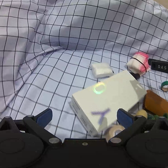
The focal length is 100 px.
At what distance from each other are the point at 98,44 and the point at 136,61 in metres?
0.16

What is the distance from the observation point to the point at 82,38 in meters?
0.36

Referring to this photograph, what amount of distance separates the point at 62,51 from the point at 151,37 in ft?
1.23

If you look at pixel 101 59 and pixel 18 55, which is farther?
pixel 101 59

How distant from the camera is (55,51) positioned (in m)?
0.39

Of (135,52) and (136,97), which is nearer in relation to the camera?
(136,97)

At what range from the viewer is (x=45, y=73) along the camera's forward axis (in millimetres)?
317

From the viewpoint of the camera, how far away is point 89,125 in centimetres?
22.1

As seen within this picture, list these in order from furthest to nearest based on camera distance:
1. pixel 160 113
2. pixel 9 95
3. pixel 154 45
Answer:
pixel 154 45 → pixel 160 113 → pixel 9 95

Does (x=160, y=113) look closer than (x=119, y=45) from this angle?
Yes

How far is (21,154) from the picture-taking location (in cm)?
4.0

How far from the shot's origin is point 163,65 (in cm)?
18.1

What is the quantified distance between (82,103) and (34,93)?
144 millimetres

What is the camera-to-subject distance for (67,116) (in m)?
0.26

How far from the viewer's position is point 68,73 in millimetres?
340

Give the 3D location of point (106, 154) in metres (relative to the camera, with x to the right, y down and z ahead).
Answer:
(0.012, 0.039, 0.047)

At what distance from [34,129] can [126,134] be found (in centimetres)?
6.9

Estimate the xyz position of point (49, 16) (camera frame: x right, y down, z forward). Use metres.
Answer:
(-0.137, -0.263, 0.330)

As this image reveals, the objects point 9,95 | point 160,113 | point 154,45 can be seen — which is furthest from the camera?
point 154,45

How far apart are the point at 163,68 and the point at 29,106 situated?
347 mm

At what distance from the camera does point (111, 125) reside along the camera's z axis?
0.784 ft

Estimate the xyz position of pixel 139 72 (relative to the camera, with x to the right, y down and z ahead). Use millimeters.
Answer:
(214, -43, 356)

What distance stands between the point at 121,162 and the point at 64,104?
9.83 inches
